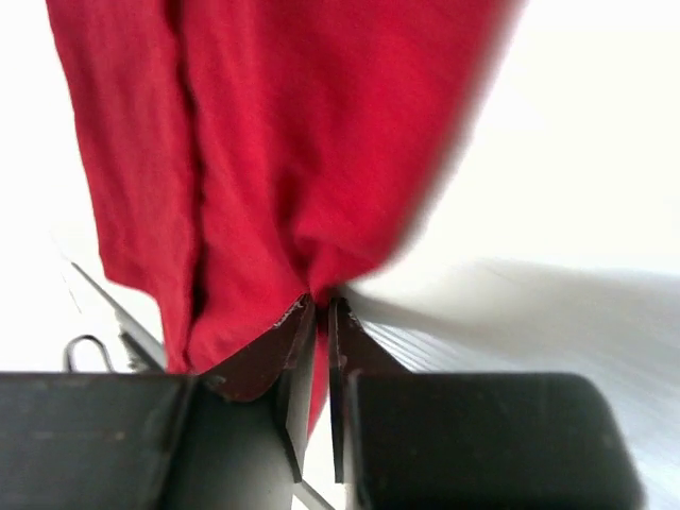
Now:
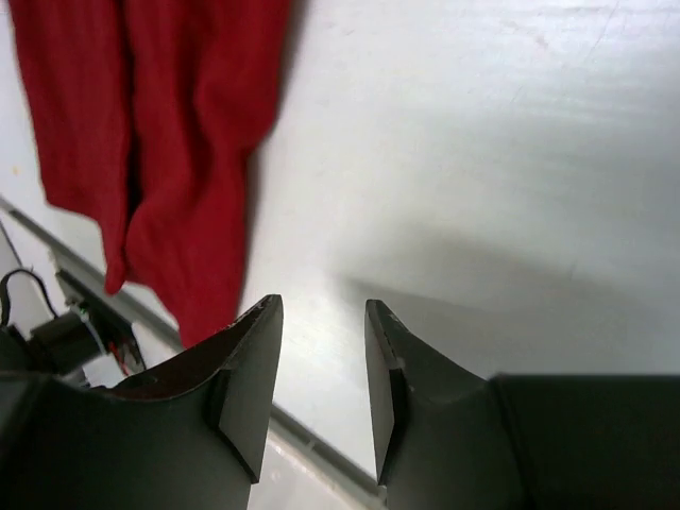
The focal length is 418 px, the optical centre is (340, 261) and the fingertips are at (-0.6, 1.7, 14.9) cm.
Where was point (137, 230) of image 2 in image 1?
[203, 338]
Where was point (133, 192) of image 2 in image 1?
[198, 300]
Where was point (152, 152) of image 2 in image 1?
[225, 265]
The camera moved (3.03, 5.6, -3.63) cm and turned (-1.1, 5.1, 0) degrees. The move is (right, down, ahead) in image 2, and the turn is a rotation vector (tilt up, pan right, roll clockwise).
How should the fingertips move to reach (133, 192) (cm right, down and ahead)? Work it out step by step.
Match in image 1: (198, 300)
Lens distortion: small
Without the rotation = (198, 300) rotated by (1.1, -5.1, 0) degrees = (155, 293)
Shift in y = 293 - 192 = 101 px
Pixels from centre = 293 - 261 = 32 px
Depth = (focal length · move down - pixels from centre · move ahead) / shift = (418 · 5.6 - 32 · (-3.63)) / 101 = (2340.8 - (-116.16)) / 101 = 2456.96 / 101 = 24.3 cm
Right of the camera = (x - centre x) · depth / focal length = (133 - 340) · 24.3 / 418 = -12.0 cm
Down from the camera = (y - centre y) · depth / focal length = (192 - 261) · 24.3 / 418 = -4.0 cm
Offset = (right, down, depth) - fingertips = (-12.0, -4.0, 24.3) - (-0.6, 1.7, 14.9) = (-11.4, -5.7, 9.4) cm
If I closed now, would that point be between the fingertips? no
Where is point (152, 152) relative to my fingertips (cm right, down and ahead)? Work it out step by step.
Match in image 1: (225, 265)
Lens distortion: small
Without the rotation = (225, 265) rotated by (1.1, -5.1, 0) degrees = (184, 257)
Shift in y = 257 - 152 = 105 px
Pixels from centre = 257 - 261 = -4 px
Depth = (focal length · move down - pixels from centre · move ahead) / shift = (418 · 5.6 - (-4) · (-3.63)) / 105 = (2340.8 - 14.52) / 105 = 2326.28 / 105 = 22.2 cm
Right of the camera = (x - centre x) · depth / focal length = (152 - 340) · 22.2 / 418 = -10.0 cm
Down from the camera = (y - centre y) · depth / focal length = (152 - 261) · 22.2 / 418 = -5.8 cm
Offset = (right, down, depth) - fingertips = (-10.0, -5.8, 22.2) - (-0.6, 1.7, 14.9) = (-9.4, -7.5, 7.3) cm
If I closed now, would that point be between the fingertips? no
